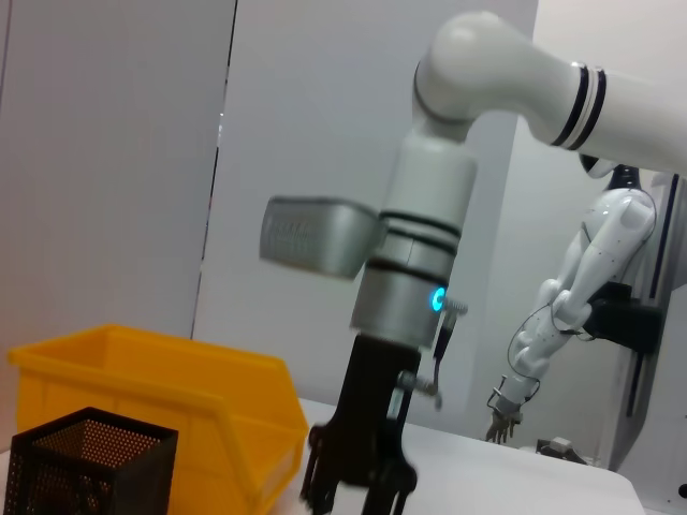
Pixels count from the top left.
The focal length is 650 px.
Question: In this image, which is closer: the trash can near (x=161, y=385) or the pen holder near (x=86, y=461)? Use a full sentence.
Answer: Weighing the trash can near (x=161, y=385) against the pen holder near (x=86, y=461) for camera distance, the nearer is the pen holder.

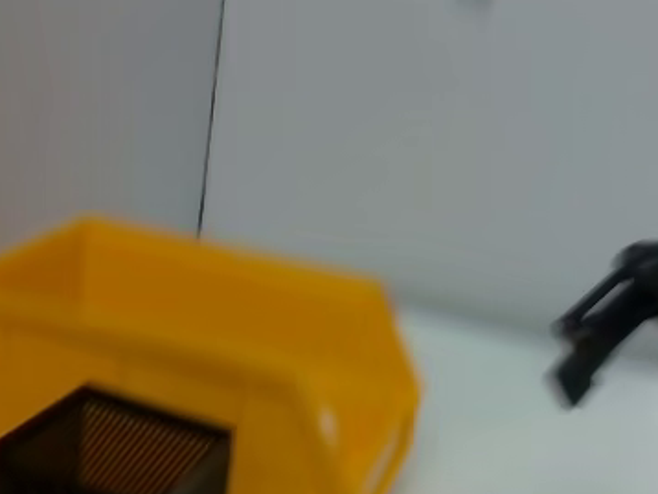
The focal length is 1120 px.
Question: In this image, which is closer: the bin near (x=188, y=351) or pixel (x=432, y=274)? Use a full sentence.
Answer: Weighing the bin near (x=188, y=351) against pixel (x=432, y=274) for camera distance, the nearer is the bin near (x=188, y=351).

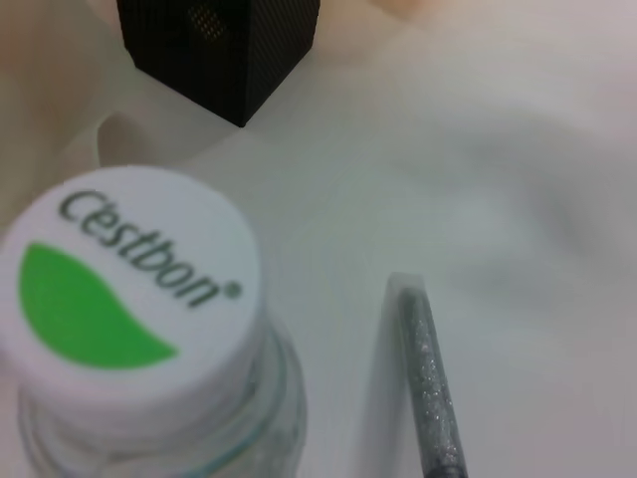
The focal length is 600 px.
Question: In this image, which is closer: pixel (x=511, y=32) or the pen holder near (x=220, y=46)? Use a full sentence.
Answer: Weighing pixel (x=511, y=32) against the pen holder near (x=220, y=46) for camera distance, the nearer is the pen holder near (x=220, y=46).

